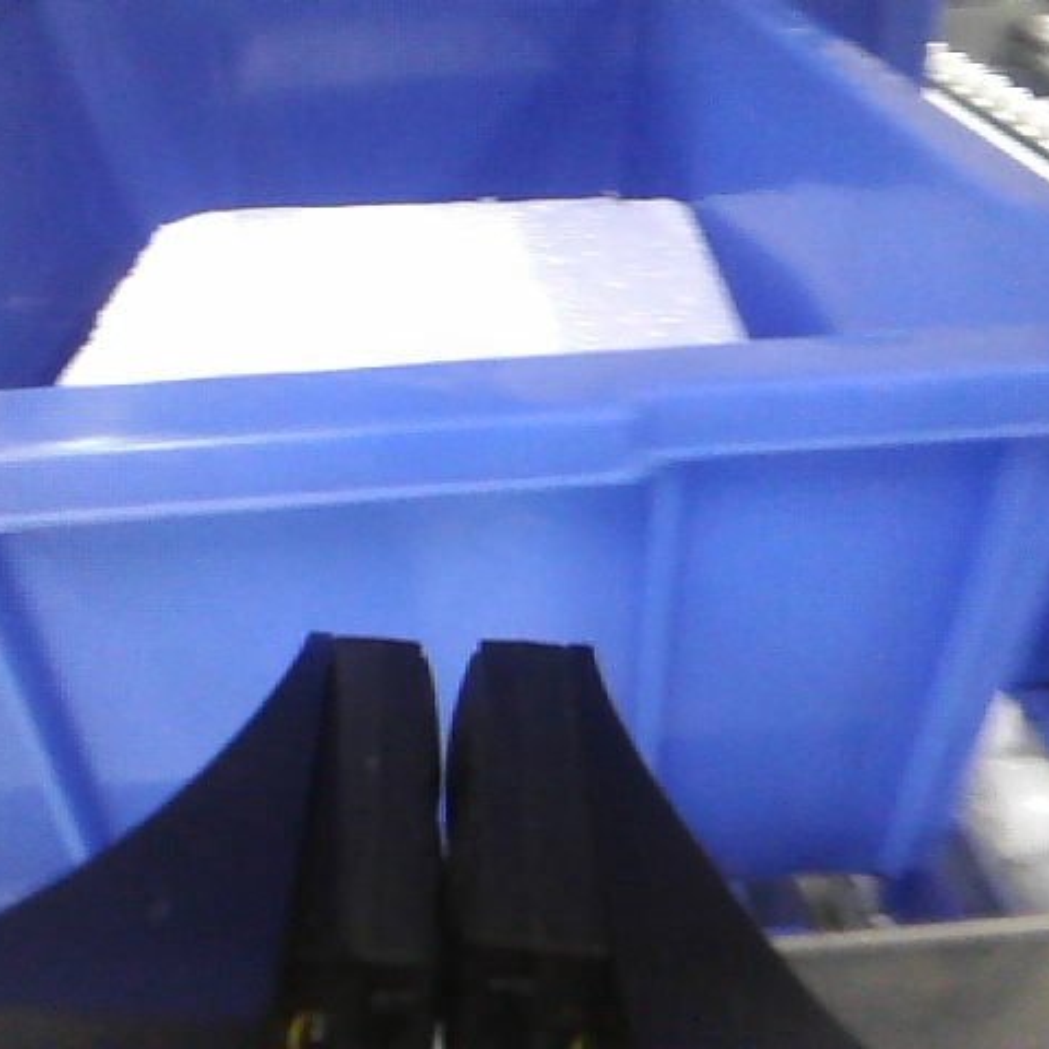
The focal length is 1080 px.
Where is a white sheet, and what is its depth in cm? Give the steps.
Location: (418, 283)
Edges: (105, 301), (713, 262)
Size in pixels = sqrt((713 - 105)**2 + (301 - 262)**2) = 609 px
Physical size ~ 24.3 cm
Distance from the camera = focal length * physical size / size in pixels = 1080 * 24.3 / 609 = 43.1 cm
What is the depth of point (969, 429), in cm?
18.9
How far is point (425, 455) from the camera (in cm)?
17.5
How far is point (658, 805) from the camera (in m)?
0.090
